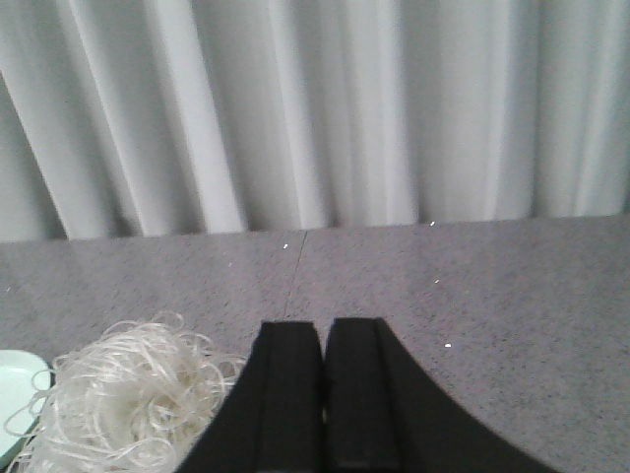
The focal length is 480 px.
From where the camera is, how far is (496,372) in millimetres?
451

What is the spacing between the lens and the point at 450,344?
0.491m

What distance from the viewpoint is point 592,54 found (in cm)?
59.9

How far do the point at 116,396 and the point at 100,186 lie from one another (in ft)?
1.672

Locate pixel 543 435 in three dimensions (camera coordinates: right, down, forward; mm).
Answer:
(185, 167, 390)

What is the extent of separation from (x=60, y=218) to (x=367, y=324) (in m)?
0.862

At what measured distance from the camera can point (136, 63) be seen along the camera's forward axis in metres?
0.677

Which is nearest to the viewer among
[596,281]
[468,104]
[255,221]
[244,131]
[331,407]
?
[331,407]

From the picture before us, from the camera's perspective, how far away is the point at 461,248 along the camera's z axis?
644 mm

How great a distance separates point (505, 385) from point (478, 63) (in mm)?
398

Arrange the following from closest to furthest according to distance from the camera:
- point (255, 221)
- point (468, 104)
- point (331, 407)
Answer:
point (331, 407), point (468, 104), point (255, 221)

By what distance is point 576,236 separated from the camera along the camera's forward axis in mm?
638

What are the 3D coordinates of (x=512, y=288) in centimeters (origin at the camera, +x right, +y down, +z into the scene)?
(23.0, 7.2, 55.9)

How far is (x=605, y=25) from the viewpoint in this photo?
577 mm

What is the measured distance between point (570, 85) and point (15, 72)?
0.750 meters

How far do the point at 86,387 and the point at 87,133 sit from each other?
0.499 metres

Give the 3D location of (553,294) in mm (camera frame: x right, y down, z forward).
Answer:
(268, 76, 541)

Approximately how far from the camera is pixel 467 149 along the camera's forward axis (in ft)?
2.235

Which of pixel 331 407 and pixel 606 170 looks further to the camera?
pixel 606 170

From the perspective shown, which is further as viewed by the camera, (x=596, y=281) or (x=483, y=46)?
(x=483, y=46)

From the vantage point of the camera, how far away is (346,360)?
3.68 inches

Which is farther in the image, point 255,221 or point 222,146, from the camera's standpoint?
point 255,221

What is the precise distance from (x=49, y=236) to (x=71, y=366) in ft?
1.827
